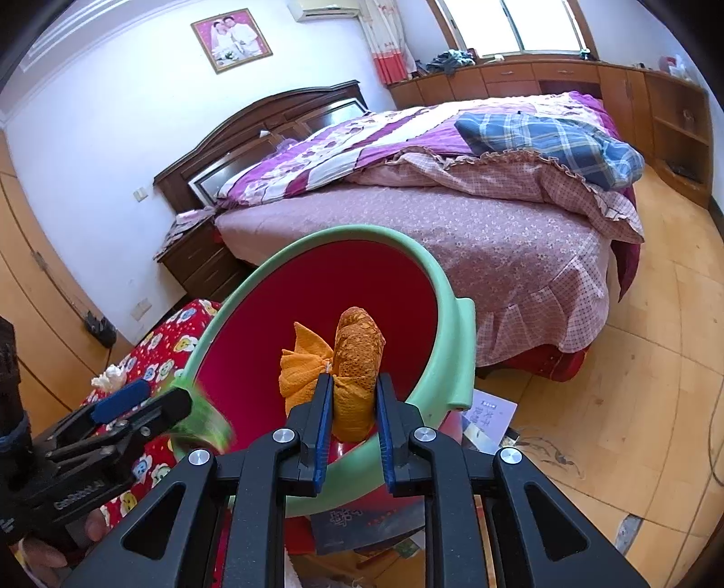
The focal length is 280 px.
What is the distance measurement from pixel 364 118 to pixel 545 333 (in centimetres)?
224.8

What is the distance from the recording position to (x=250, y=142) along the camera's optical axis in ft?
5.733

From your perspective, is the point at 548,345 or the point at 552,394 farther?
the point at 552,394

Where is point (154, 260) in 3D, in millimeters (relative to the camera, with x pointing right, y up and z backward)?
(-1456, 356, -1610)

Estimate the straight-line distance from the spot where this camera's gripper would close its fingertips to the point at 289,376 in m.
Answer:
0.039

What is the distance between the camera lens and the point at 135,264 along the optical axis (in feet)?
4.969

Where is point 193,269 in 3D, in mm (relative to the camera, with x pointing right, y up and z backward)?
(-1031, 256, -1548)

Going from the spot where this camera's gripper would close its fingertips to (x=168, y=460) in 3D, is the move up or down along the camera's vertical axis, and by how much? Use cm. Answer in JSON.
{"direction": "down", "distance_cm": 8.8}

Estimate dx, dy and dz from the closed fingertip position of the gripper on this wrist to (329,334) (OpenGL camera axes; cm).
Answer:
(-3.2, 0.9, -18.9)

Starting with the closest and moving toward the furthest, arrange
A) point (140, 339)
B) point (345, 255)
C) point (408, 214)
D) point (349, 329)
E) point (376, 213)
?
1. point (349, 329)
2. point (345, 255)
3. point (408, 214)
4. point (376, 213)
5. point (140, 339)

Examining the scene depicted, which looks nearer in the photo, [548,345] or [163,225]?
[548,345]

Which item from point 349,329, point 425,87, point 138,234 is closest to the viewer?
point 349,329

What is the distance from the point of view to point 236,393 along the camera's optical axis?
26.5cm

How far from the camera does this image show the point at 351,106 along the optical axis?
2182 mm

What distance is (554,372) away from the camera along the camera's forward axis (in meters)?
0.437

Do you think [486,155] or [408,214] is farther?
[408,214]

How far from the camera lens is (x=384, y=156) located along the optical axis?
0.654 metres

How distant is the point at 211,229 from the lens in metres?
1.559

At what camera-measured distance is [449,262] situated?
44.7cm

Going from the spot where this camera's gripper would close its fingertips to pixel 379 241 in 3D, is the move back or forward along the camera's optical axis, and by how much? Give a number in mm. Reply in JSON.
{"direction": "forward", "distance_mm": 102}

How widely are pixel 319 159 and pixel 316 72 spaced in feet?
5.249

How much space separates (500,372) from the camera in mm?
679

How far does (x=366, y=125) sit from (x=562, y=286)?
6.224 feet

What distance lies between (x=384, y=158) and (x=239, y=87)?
1935 mm

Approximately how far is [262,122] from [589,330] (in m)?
2.392

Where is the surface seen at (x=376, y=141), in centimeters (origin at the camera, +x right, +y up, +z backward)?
(9.2, 77.4, -111.9)

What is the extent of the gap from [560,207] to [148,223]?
7.191 ft
